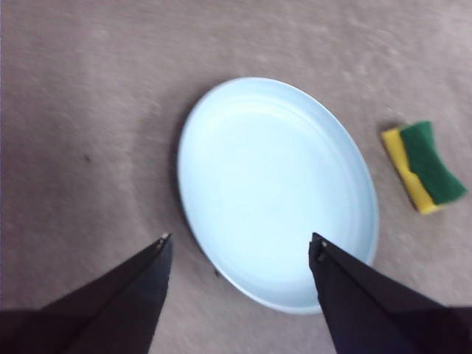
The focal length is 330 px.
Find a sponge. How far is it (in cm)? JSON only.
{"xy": [433, 187], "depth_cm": 37.3}
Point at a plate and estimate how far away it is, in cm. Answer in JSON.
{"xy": [273, 172], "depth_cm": 31.2}
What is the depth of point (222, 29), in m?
0.349
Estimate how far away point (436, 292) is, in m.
0.374
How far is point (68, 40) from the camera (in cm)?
26.3
